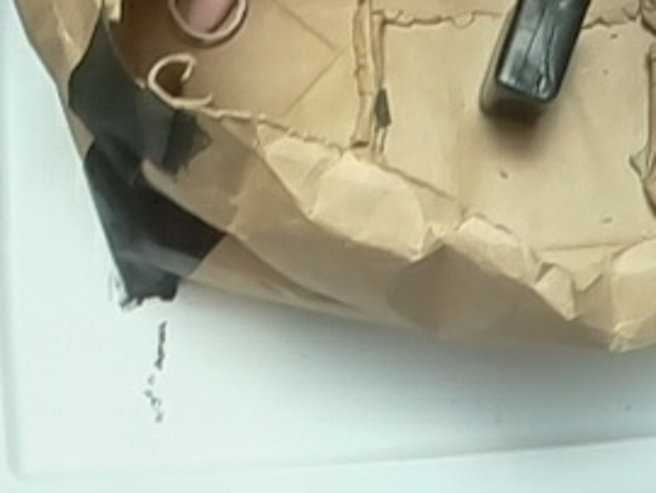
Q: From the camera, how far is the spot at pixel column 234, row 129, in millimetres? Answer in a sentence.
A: Relative to the camera, the spot at pixel column 234, row 129 sits at a depth of 183 millimetres.
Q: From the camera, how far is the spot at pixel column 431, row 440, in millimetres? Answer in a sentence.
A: Relative to the camera, the spot at pixel column 431, row 440 sits at a depth of 275 millimetres.
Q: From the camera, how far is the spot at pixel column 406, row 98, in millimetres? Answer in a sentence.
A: Relative to the camera, the spot at pixel column 406, row 98 sits at a depth of 296 millimetres.
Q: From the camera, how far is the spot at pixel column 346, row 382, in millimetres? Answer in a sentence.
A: Relative to the camera, the spot at pixel column 346, row 382 sits at a depth of 282 millimetres.
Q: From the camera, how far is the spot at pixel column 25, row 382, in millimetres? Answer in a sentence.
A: Relative to the camera, the spot at pixel column 25, row 382 sits at a depth of 296 millimetres.
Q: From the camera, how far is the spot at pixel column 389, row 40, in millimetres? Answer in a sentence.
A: Relative to the camera, the spot at pixel column 389, row 40 sits at a depth of 300 millimetres.
